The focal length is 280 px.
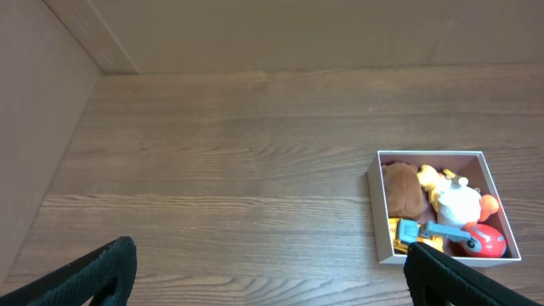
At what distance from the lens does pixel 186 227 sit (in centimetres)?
56.9

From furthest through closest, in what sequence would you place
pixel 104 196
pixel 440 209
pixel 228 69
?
pixel 228 69, pixel 104 196, pixel 440 209

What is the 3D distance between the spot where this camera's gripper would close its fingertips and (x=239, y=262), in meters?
0.474

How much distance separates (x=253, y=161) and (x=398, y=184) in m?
0.305

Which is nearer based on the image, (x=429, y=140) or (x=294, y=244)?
(x=294, y=244)

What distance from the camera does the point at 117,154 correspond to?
665 millimetres

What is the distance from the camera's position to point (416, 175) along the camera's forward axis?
51.2cm

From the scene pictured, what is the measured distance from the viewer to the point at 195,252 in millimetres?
544

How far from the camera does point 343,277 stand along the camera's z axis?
506mm

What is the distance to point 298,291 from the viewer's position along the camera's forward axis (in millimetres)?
499

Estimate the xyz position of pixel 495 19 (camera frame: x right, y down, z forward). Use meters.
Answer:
(0.498, -0.301, 0.612)

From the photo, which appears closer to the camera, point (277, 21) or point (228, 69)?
point (277, 21)

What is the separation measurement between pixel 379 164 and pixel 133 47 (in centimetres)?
65.6

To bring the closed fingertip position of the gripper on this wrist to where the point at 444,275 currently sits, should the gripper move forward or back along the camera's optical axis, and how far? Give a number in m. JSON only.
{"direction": "back", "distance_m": 0.021}

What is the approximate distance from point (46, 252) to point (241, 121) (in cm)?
50.0

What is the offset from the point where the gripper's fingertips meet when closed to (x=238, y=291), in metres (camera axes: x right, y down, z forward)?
(-0.064, 0.220, 0.410)

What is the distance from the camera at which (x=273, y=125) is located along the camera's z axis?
0.677 metres

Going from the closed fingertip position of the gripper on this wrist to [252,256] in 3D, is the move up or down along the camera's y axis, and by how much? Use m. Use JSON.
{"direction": "down", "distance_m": 0.164}

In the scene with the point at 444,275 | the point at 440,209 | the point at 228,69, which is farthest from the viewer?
the point at 228,69

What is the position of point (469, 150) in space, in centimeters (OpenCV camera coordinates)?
(43.7, -0.9, 60.9)

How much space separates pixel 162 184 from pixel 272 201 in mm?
251

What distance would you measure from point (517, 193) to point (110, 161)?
89.4 centimetres

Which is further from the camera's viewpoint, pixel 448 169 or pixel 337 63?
pixel 337 63

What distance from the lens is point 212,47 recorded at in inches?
27.48

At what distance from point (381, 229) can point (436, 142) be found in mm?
272

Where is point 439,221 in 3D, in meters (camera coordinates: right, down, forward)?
(0.307, 0.125, 0.509)

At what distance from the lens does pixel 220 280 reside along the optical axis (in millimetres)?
517
